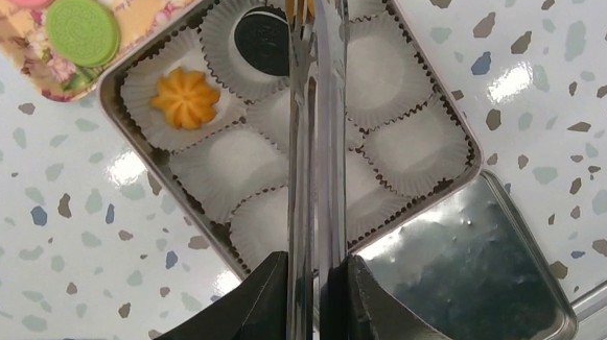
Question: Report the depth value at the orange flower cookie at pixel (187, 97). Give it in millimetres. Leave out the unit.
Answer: 275

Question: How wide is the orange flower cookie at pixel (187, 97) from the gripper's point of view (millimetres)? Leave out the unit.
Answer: 40

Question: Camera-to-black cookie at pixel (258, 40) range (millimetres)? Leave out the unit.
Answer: 258

